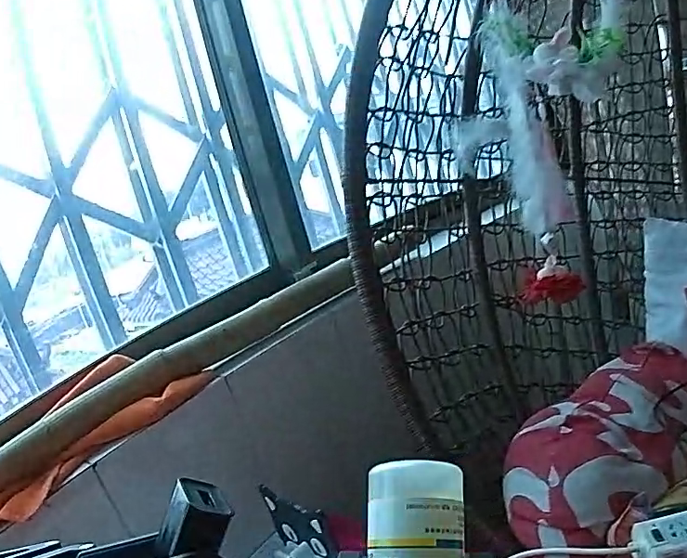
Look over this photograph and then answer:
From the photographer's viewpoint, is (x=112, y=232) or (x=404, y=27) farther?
(x=112, y=232)

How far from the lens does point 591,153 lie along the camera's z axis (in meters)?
0.825

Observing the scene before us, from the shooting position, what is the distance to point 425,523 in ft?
0.334

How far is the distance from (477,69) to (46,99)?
569mm

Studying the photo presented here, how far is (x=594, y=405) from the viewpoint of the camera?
0.592 metres

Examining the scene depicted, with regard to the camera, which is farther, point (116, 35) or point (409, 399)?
point (116, 35)

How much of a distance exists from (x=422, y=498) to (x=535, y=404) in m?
0.657

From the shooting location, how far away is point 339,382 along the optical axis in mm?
737

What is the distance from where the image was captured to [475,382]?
664 mm

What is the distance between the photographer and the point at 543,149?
577mm

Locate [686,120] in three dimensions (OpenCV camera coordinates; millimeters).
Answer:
(527, -287, 775)

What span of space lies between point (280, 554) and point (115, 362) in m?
0.291

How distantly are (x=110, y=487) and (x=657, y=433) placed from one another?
603 millimetres

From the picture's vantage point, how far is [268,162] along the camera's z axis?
0.830m

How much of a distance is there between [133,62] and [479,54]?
0.493m

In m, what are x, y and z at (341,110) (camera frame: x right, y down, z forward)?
(-0.011, -0.331, 1.087)

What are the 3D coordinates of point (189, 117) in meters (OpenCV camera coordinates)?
(-0.240, -0.260, 0.849)

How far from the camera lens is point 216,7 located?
772mm

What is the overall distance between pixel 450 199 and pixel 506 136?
4.44 inches

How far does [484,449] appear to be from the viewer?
0.622m

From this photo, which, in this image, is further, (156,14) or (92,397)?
(156,14)
